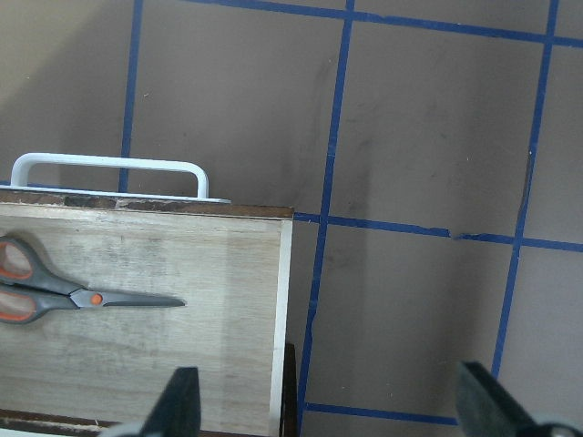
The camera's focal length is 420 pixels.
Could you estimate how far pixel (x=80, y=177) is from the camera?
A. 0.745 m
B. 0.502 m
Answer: B
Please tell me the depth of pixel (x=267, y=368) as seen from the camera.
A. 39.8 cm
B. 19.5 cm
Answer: A
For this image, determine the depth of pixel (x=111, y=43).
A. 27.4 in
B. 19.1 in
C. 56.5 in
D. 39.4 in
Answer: B
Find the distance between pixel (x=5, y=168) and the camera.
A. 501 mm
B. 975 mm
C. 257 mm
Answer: A
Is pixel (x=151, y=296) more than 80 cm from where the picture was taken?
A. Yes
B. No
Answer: B
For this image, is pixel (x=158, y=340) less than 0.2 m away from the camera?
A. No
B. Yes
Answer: A
